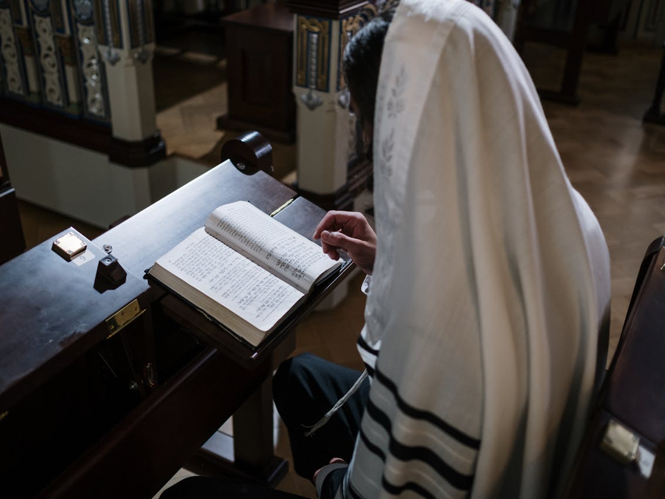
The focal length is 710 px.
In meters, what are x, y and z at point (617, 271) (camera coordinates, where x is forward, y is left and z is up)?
(3.42, -1.36, -0.10)

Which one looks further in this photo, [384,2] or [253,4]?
[253,4]

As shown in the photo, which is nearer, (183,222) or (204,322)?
(204,322)

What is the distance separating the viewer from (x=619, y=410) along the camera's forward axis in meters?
1.01

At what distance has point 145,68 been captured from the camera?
3640mm

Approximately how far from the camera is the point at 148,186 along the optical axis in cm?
385

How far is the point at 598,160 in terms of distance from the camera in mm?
4451

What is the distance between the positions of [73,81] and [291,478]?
257 cm

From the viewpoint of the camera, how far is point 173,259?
1.54 metres

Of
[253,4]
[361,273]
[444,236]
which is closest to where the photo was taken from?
[444,236]

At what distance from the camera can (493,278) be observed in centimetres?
91

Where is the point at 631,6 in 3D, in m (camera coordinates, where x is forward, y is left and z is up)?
(6.46, -2.70, 2.20)

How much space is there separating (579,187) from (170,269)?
3197 millimetres

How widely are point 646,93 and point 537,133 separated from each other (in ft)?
16.9

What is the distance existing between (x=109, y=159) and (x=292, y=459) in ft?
6.83

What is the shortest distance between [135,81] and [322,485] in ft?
8.88

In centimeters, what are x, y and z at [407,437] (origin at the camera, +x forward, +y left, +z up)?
(103, -11, -27)

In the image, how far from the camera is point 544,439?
1.01m

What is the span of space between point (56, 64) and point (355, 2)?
188cm

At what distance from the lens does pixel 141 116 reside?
3661mm

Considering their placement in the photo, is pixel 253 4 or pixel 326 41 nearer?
pixel 326 41

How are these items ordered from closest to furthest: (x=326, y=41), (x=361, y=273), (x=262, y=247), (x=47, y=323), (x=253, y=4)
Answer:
1. (x=47, y=323)
2. (x=262, y=247)
3. (x=326, y=41)
4. (x=361, y=273)
5. (x=253, y=4)

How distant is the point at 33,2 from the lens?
373 cm
